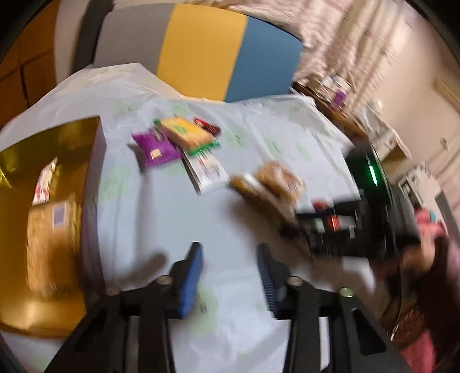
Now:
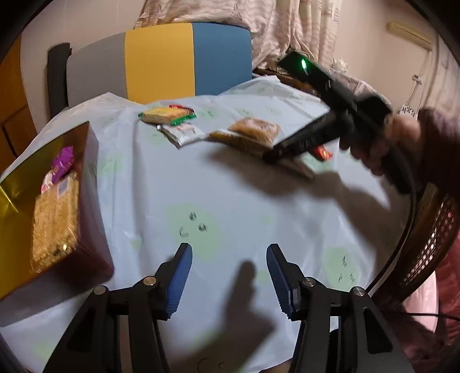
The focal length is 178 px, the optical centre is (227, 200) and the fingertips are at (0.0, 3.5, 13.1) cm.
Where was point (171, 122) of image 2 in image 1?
[190, 150]
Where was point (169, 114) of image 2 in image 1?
[189, 138]
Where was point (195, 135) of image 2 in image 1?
[217, 179]
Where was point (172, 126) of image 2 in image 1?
[193, 155]
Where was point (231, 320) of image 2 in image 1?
out of view
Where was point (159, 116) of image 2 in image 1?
[177, 136]
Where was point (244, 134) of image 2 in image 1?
[269, 188]
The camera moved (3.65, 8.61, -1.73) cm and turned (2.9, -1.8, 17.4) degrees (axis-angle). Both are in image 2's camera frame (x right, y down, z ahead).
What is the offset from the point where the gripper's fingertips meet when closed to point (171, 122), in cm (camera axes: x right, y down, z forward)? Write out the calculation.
In image 1: (190, 150)
Lens distortion: too large to triangulate
Depth ≈ 26.6 cm
Right of the camera ≈ -9.5 cm
Down from the camera ≈ -13.1 cm
From the fingertips = (right, down, depth) − fingertips = (-9.5, -13.1, 26.6) − (0.0, 3.5, 13.1) = (-9.5, -16.6, 13.5) cm
Is that point where the fingertips would close? no
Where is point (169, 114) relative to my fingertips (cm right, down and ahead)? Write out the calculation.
In image 1: (189, 138)
Lens distortion: too large to triangulate
Depth ≈ 27.7 cm
Right of the camera ≈ -10.3 cm
Down from the camera ≈ -15.3 cm
From the fingertips = (right, down, depth) − fingertips = (-10.3, -15.3, 27.7) − (0.0, 3.5, 13.1) = (-10.3, -18.8, 14.6) cm
Is that point where the fingertips would close? no
